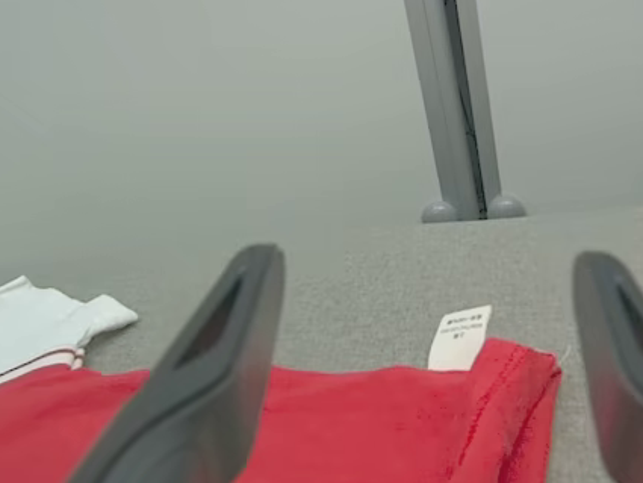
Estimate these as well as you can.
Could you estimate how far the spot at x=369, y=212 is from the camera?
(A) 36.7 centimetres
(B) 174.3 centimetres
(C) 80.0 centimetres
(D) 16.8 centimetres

(C)

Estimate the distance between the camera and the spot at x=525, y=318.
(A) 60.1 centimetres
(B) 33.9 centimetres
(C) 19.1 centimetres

(B)

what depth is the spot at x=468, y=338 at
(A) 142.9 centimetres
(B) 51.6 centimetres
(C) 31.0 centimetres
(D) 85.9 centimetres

(C)

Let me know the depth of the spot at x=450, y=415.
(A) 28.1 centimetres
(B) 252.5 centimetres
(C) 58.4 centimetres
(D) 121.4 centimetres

(A)

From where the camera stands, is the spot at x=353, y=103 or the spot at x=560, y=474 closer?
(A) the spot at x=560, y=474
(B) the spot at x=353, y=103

(A)

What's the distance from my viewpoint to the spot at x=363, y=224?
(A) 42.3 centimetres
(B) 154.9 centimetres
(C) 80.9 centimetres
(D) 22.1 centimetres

(C)

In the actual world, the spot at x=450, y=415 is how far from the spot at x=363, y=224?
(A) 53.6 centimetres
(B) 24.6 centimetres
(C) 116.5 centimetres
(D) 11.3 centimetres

(A)

